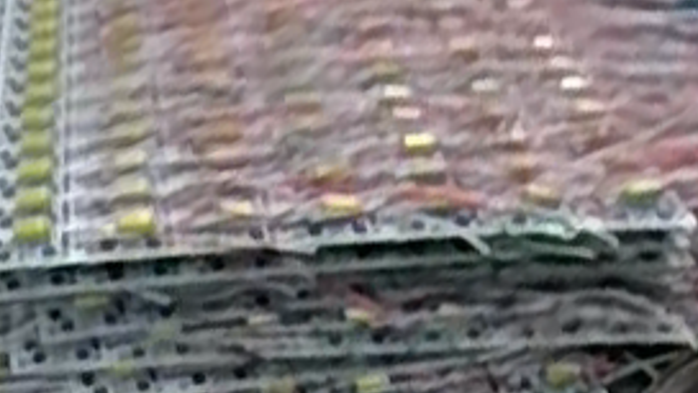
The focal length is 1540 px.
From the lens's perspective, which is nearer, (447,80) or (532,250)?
(532,250)

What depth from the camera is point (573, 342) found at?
1.786ft

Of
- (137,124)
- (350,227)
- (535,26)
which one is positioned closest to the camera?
(350,227)

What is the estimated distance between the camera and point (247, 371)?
1.740 ft

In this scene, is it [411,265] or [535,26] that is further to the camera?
[535,26]

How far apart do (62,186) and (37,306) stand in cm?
4.3

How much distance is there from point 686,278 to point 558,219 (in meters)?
0.06

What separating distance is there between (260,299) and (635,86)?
182 mm

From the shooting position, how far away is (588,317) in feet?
1.78

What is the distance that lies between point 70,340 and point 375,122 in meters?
0.13

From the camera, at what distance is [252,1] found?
62.6 centimetres

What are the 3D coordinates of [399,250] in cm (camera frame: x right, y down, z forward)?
(1.6, 1.8, 50.6)

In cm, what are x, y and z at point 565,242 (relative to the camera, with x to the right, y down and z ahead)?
(7.1, 1.5, 51.4)

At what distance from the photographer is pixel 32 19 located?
0.59 metres

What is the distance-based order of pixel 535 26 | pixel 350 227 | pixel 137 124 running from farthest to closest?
pixel 535 26
pixel 137 124
pixel 350 227

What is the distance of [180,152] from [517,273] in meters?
0.12

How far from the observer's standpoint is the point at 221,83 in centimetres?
57.3

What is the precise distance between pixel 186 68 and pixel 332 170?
3.70 inches

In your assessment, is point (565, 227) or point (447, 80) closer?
point (565, 227)

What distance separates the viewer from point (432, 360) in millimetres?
534

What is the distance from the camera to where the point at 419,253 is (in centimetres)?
50.9

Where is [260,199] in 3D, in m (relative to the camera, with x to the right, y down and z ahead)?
(-0.029, 0.001, 0.505)
